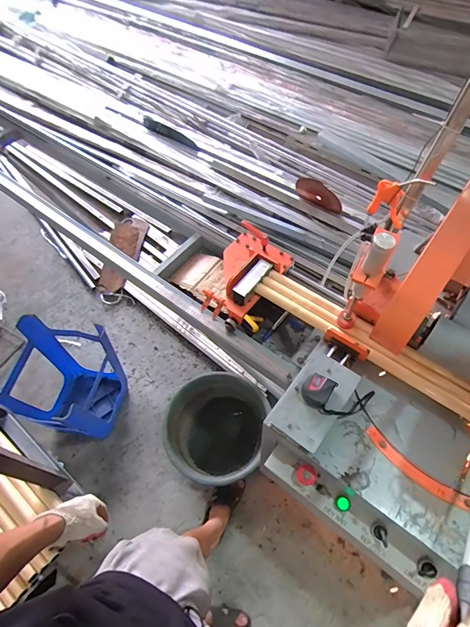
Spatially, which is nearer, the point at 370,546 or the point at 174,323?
the point at 370,546

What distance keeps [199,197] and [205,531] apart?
1.732 m

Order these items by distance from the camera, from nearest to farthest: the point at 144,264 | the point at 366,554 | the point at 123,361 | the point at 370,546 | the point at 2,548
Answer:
the point at 2,548, the point at 370,546, the point at 366,554, the point at 123,361, the point at 144,264

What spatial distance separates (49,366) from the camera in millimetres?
1665

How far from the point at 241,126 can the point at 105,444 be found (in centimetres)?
227.6

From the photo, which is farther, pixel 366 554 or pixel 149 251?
pixel 149 251

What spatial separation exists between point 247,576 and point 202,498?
0.289 metres

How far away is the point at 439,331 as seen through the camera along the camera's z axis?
2.176 ft

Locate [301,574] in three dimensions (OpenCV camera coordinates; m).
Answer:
(0.229, 0.899, 1.254)

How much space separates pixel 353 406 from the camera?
0.787 m

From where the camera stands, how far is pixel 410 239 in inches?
42.24

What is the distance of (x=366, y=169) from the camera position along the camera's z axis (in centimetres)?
213.8

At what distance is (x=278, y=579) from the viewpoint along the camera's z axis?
1202mm

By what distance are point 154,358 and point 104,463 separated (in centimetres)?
47.7

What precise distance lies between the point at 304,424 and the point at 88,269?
70.48 inches

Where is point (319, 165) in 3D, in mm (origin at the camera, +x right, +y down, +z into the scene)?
(511, -891, 2190)

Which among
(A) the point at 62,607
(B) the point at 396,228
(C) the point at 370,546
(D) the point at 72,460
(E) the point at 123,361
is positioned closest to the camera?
(A) the point at 62,607

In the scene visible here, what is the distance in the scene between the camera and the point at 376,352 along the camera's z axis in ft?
2.673

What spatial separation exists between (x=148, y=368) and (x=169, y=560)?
1051 mm

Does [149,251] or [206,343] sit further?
[149,251]

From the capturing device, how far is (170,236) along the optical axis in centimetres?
216.9

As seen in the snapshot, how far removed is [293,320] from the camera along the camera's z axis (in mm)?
1043

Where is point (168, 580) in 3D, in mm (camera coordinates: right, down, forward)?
(-111, 445, 607)
